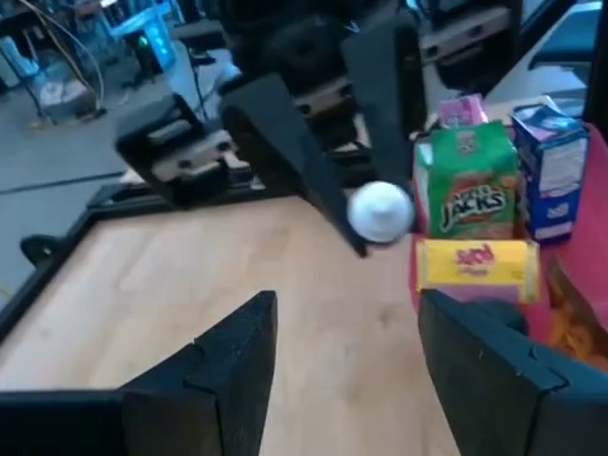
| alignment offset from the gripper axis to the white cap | Right 12 millimetres / up 21 millimetres |
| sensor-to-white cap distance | 122 millimetres |
